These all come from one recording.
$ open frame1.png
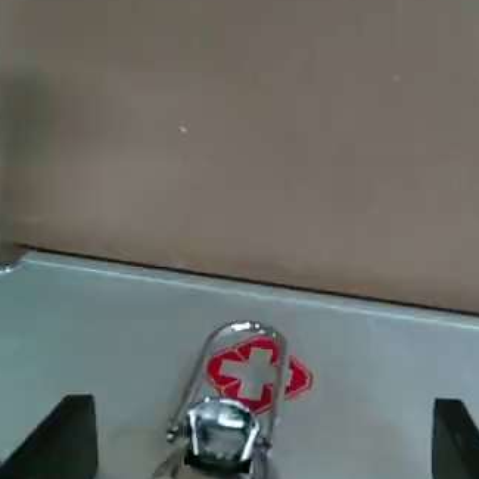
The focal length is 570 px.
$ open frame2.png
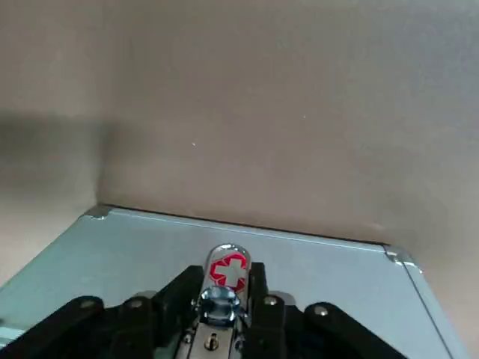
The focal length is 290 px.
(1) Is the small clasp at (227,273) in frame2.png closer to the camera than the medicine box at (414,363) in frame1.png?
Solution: yep
